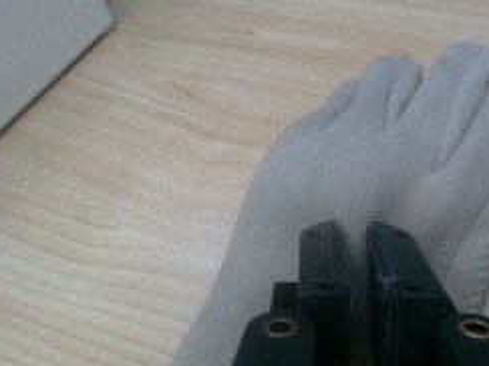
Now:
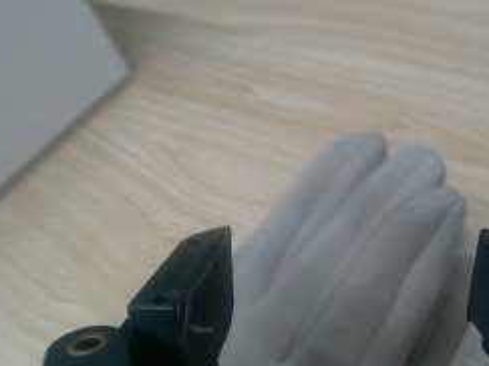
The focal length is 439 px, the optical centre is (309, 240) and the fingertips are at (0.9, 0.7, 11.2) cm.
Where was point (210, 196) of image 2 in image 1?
[240, 122]
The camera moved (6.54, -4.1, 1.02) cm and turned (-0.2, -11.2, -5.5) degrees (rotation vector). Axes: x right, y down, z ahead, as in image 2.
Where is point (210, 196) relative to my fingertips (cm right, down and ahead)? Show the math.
Match in image 1: (240, 122)
Lens distortion: small
Corrected for the turn = (240, 122) rotated by (0.2, 11.2, 5.5) degrees = (338, 119)
Parallax in x = 338 - 210 = 128 px
Pixels from centre = 338 - 309 = 29 px
Depth = (focal length × move right - pixels from centre × move ahead) / parallax = (439 × 6.54 - 29 × 1.02) / 128 = (2871.06 - 29.58) / 128 = 2841.48 / 128 = 22.2 cm
Right of the camera = (x - centre x) × depth / focal length = (210 - 309) × 22.2 / 439 = -5.0 cm
Down from the camera = (y - centre y) × depth / focal length = (196 - 240) × 22.2 / 439 = -2.2 cm
From the fingertips = (right, down, depth) - fingertips = (-5.0, -2.2, 22.2) - (0.9, 0.7, 11.2) = (-5.9, -2.9, 11.0) cm
Is that point where the fingertips would close? no
